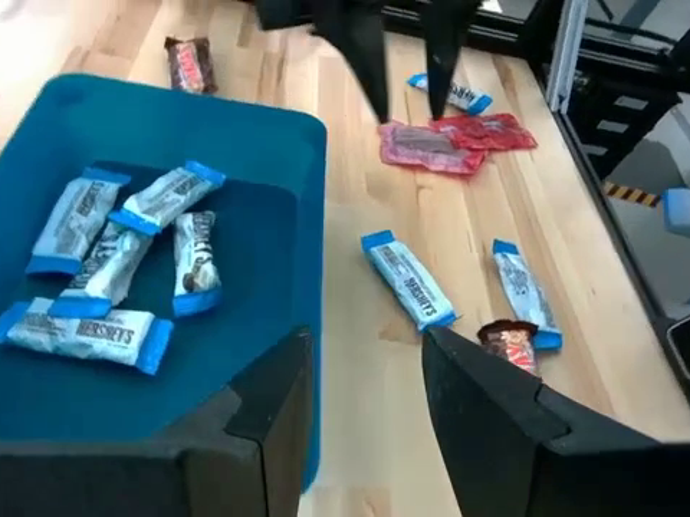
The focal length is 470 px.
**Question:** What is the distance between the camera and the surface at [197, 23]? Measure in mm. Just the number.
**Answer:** 490

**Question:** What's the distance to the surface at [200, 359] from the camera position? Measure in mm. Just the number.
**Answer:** 275

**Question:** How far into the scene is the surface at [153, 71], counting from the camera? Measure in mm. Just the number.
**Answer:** 427

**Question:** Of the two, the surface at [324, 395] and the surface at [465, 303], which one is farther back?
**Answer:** surface at [465, 303]

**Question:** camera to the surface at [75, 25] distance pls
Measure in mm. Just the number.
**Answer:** 440

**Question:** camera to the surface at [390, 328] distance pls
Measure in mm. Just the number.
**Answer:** 320

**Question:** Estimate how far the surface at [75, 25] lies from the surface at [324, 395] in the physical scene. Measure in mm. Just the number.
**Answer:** 428

